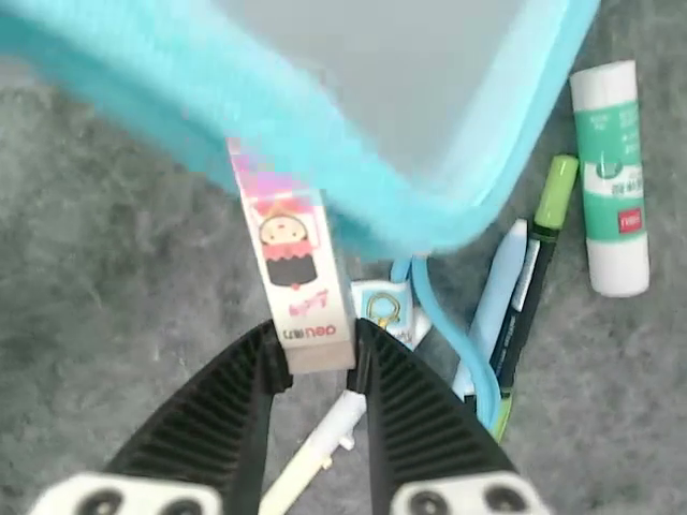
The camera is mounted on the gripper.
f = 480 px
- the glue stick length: 8.3 cm
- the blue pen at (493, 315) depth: 19.3 cm
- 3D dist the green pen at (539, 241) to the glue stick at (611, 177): 3.3 cm
